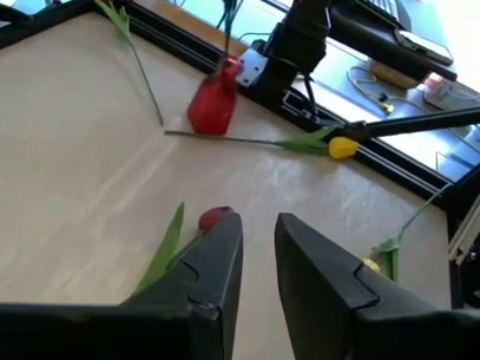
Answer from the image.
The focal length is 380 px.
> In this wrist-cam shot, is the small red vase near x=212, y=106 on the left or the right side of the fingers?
Confirmed: left.
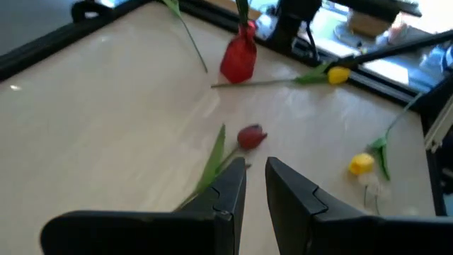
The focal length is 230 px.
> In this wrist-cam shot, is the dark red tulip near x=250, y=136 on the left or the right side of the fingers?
Confirmed: right.
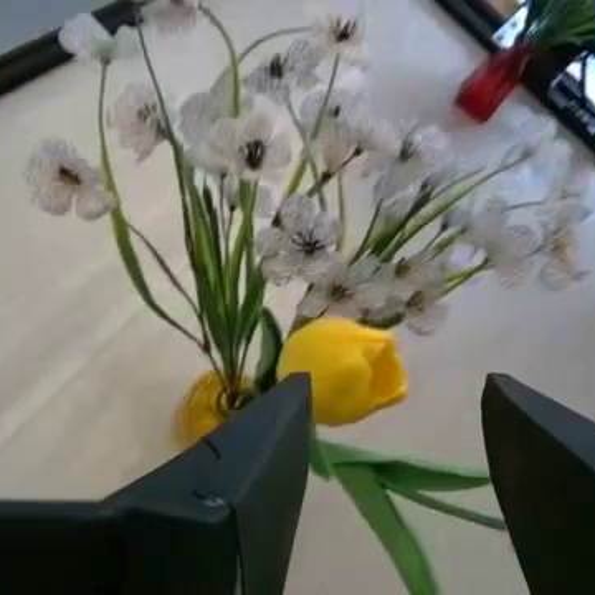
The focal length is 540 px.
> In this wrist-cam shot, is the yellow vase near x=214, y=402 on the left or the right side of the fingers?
Confirmed: left.
